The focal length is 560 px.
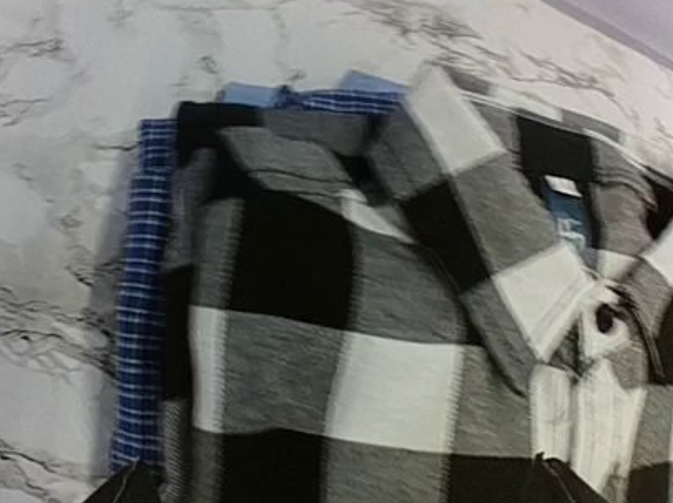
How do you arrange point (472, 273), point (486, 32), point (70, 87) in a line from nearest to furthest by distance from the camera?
1. point (472, 273)
2. point (70, 87)
3. point (486, 32)

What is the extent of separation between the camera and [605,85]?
429mm

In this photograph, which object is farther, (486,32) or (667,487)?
(486,32)

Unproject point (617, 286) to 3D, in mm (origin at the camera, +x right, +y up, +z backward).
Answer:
(105, -15, -193)

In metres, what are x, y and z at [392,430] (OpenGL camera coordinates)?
(0.017, -0.055, -0.165)

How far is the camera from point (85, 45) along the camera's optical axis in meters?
0.276

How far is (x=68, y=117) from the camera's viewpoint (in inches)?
10.45

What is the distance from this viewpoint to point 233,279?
0.498ft

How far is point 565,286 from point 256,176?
0.111m

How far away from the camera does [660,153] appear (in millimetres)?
440

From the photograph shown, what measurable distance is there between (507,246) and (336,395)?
0.073 m

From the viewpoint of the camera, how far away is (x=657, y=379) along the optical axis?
0.201 meters

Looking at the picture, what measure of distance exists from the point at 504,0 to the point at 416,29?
10.2 centimetres

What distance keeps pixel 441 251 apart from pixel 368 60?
0.663 ft

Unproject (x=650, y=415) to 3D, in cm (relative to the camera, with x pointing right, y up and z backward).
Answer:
(12.9, -7.0, -20.0)

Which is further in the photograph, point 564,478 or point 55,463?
point 55,463

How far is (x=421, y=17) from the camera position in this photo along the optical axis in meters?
0.366

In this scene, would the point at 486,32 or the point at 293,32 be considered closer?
the point at 293,32

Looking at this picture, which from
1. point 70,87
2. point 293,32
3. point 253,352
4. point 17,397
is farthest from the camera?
point 293,32

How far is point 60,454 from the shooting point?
0.233 metres

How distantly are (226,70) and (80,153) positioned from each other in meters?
0.096

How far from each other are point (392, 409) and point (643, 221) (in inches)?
5.06

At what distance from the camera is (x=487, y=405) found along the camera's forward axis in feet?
0.568
